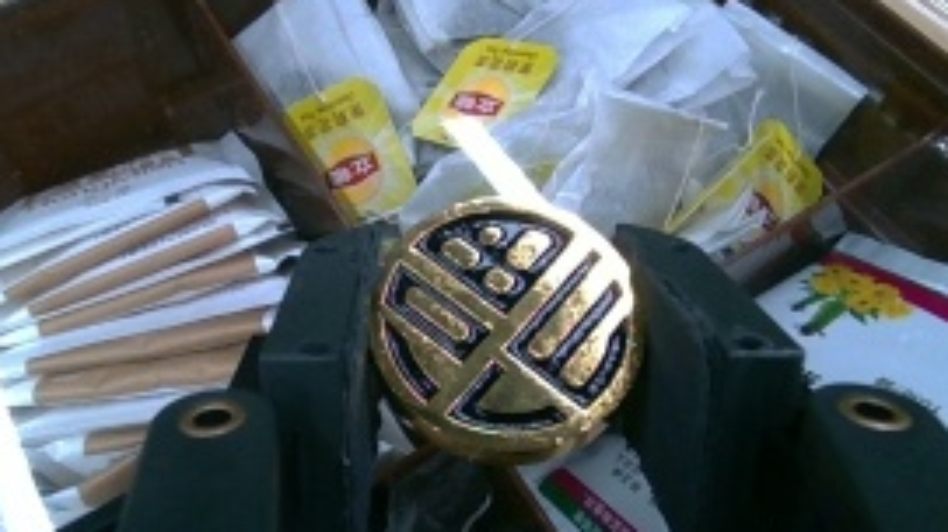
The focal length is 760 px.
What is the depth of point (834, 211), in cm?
16.1
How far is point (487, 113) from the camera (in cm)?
17.0
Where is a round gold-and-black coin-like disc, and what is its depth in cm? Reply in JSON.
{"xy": [505, 330], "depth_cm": 8.7}
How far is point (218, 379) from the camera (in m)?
0.134
